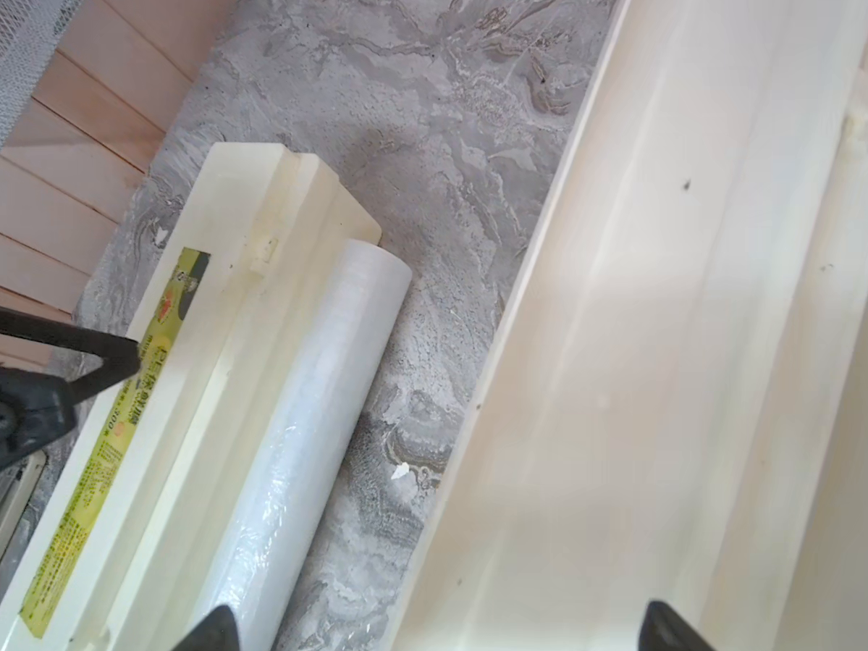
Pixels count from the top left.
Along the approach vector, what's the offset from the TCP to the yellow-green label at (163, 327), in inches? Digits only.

7.9

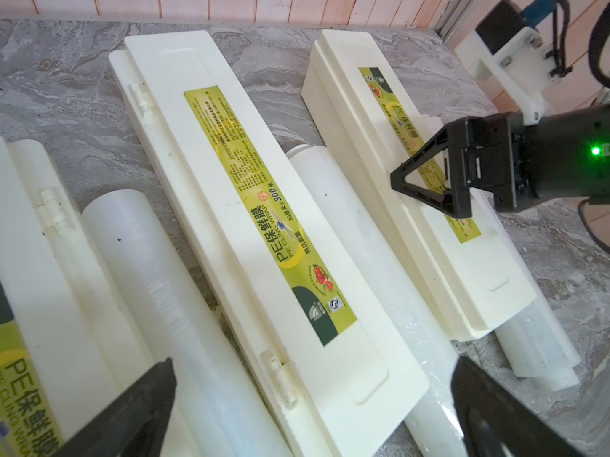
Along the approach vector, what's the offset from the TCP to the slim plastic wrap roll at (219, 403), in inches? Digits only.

1.4

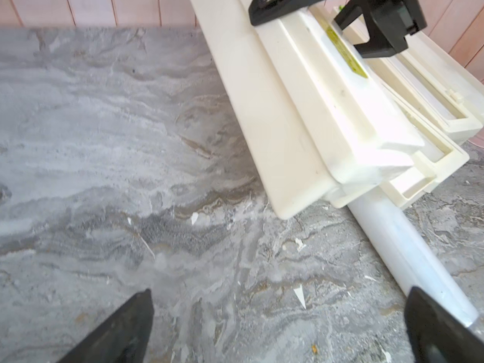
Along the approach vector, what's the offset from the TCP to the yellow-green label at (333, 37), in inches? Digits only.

5.5

